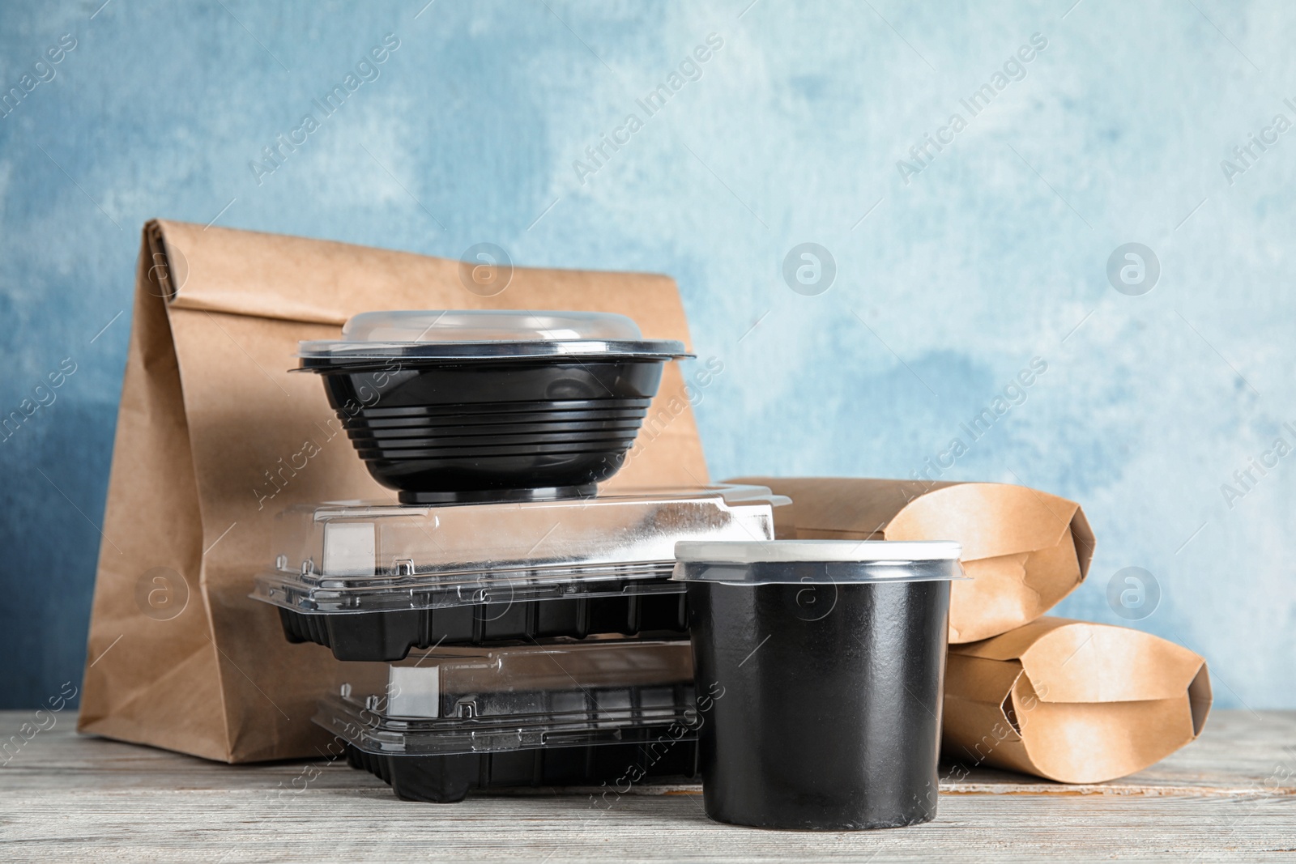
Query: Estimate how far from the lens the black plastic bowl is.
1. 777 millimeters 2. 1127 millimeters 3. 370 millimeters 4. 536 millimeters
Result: 1. 777 millimeters
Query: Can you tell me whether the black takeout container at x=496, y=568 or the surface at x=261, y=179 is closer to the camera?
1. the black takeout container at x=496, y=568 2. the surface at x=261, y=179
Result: 1. the black takeout container at x=496, y=568
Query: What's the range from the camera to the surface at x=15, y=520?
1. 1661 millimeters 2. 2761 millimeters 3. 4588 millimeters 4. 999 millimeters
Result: 4. 999 millimeters
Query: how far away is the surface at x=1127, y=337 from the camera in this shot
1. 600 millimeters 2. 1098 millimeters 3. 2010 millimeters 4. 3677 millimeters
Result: 2. 1098 millimeters
